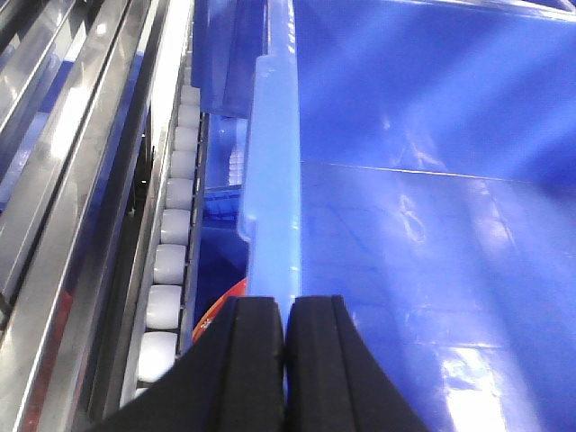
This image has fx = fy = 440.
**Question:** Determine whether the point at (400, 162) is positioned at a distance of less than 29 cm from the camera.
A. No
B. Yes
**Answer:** A. No

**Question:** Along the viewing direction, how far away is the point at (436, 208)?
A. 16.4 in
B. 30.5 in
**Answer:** A. 16.4 in

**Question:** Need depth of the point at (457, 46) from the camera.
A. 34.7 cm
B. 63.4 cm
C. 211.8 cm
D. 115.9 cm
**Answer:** A. 34.7 cm

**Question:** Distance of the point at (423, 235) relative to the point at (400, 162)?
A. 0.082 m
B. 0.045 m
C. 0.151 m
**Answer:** A. 0.082 m

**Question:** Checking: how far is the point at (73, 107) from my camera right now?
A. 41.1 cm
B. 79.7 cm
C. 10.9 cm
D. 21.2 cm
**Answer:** A. 41.1 cm

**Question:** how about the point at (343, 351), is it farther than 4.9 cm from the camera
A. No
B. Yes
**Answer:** B. Yes

